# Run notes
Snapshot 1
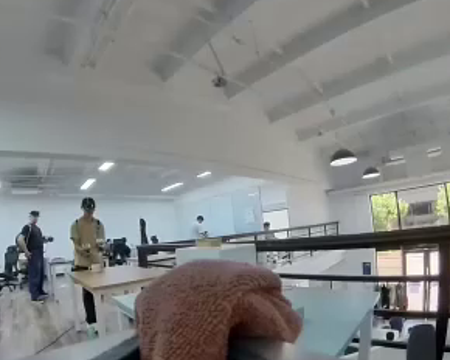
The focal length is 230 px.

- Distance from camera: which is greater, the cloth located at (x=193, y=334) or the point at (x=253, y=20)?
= point at (x=253, y=20)
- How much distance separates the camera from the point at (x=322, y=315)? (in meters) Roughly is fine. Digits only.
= 0.8
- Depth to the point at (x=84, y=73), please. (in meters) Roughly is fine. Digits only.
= 2.9
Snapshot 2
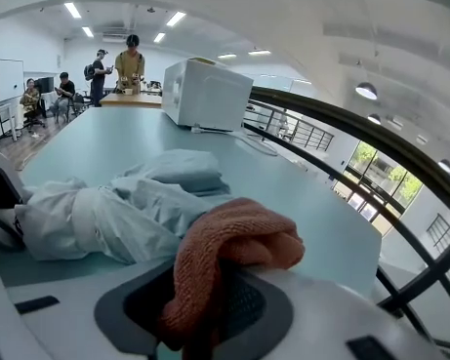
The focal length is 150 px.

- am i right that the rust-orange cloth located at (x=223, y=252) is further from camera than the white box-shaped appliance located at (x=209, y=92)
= Nope
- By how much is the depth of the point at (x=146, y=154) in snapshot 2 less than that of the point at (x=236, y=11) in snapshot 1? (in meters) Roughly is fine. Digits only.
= 2.5
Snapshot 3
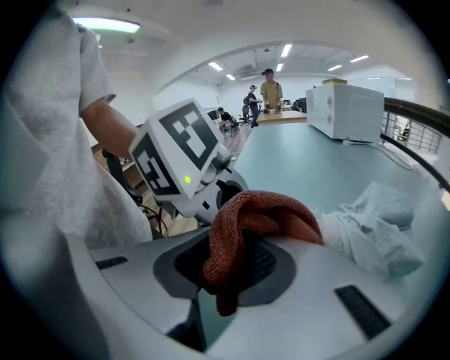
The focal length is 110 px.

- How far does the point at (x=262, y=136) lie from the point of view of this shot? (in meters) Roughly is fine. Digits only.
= 0.6
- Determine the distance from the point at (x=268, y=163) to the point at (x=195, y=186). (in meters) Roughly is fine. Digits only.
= 0.3
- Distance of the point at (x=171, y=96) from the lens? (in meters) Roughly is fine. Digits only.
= 3.1
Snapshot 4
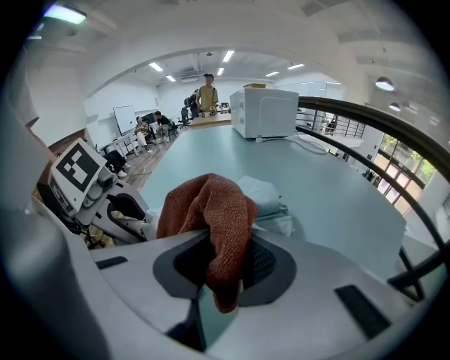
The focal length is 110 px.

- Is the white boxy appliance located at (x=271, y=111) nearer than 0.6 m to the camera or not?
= Yep
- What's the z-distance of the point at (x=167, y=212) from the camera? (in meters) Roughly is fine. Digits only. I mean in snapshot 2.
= 0.1
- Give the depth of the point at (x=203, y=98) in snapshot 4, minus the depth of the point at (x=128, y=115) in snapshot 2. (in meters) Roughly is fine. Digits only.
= 1.5
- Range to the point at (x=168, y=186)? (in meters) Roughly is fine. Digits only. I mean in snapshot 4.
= 0.3
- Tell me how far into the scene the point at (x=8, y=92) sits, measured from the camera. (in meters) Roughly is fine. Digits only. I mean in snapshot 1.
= 2.1
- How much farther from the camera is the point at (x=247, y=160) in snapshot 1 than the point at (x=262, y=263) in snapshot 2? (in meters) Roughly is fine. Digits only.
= 5.0
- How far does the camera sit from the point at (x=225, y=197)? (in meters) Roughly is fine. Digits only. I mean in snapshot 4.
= 0.1
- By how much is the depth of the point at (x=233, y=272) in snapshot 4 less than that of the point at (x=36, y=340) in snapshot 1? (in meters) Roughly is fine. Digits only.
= 1.7
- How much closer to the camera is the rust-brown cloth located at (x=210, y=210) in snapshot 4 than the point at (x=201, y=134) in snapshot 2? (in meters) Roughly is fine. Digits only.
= 0.5
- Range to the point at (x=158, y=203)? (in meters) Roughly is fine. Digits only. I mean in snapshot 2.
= 0.1
